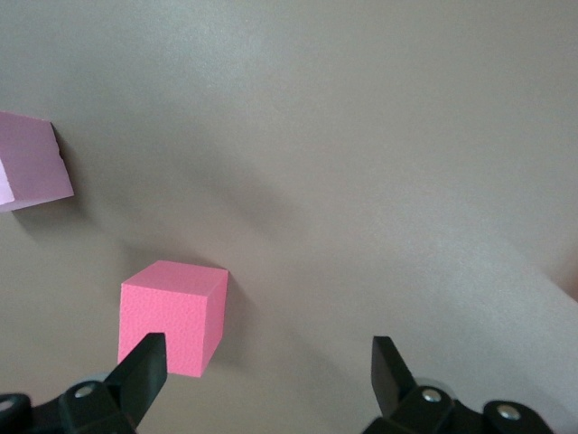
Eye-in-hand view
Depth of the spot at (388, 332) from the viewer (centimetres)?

28.8 centimetres or so.

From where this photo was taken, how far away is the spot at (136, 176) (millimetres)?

The camera is 281 millimetres from the spot at (136, 176).

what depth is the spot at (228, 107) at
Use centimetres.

I'd estimate 26.9 centimetres.

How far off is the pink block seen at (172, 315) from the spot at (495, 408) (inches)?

7.6 inches or so.

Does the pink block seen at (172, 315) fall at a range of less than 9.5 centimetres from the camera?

No.

